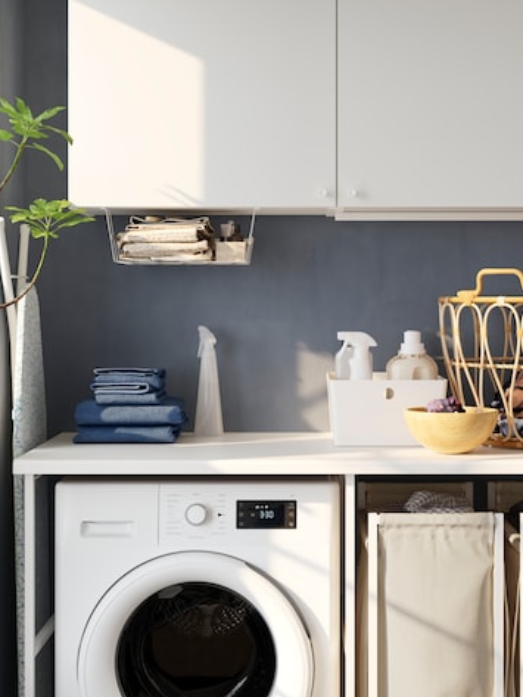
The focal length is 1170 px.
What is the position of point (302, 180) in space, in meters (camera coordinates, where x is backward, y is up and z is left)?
(-2.77, 0.40, -0.10)

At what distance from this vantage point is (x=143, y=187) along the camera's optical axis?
2.78 meters

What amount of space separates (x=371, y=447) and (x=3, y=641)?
988 mm

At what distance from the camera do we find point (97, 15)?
2.77 meters

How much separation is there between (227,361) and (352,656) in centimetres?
92

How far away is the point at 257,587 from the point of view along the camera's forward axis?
249 centimetres

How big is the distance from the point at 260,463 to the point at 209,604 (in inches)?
14.8

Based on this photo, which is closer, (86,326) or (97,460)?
(97,460)

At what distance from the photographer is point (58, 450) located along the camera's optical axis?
268 centimetres

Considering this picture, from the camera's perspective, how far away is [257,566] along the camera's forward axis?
8.29ft

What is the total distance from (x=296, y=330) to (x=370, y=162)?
0.55 meters

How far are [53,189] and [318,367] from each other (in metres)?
0.85

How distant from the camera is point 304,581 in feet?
8.26

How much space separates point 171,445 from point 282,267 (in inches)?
24.7

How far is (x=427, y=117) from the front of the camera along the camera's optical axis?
2754 millimetres

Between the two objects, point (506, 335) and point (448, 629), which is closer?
point (448, 629)

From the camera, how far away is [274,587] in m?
2.50

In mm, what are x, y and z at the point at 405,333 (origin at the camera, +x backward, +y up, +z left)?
(-2828, 36, -351)

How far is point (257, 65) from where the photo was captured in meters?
2.76

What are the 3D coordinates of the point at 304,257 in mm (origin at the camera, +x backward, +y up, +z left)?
(-3112, 242, -114)

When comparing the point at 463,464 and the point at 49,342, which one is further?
the point at 49,342
